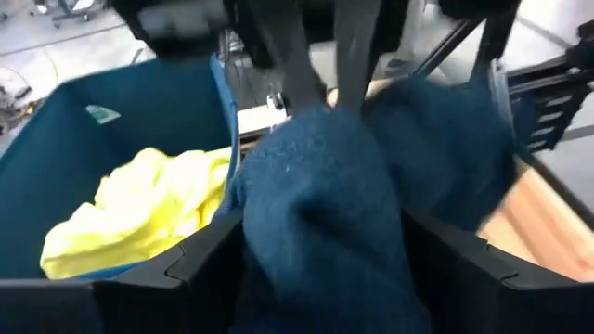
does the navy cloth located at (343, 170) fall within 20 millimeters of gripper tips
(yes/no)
no

